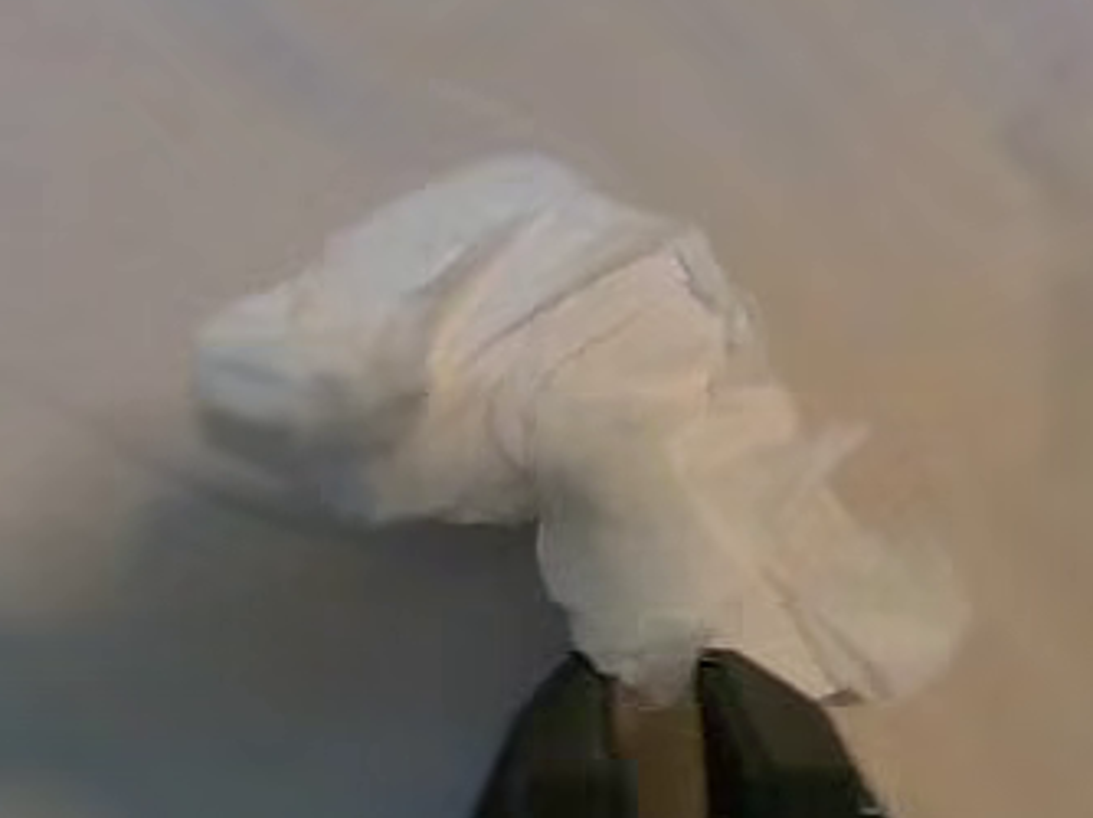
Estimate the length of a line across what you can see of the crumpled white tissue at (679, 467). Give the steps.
Actual span: about 6.1 cm
Edge pixels: (302, 271), (967, 617)
Span in pixels = sqrt((967 - 302)^2 + (617 - 271)^2) = 750 px
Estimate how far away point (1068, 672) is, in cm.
11.4
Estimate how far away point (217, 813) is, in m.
0.096
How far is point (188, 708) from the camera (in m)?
0.101
